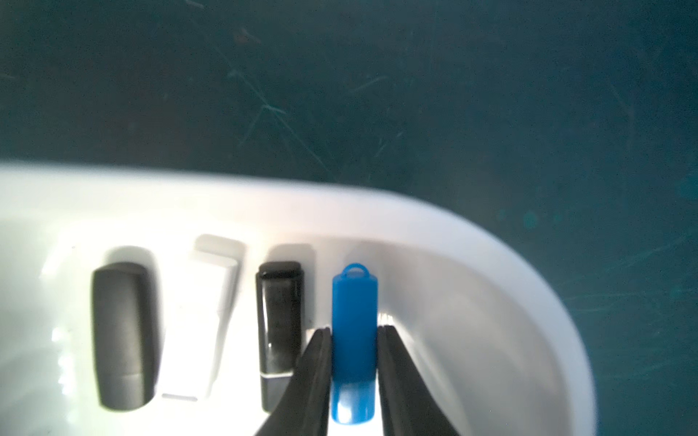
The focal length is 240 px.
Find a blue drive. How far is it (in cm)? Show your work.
Position in the image: (354, 285)
Opposite edges: (333, 343), (375, 344)
Size in pixels = √((375 - 333)² + (344 - 343)²) = 42 px
True size ≈ 1.5 cm
Distance = focal length · true size / size in pixels = 240 · 1.5 / 42 = 8.6 cm
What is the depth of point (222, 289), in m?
0.091
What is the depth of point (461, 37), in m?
0.095
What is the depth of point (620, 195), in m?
0.116
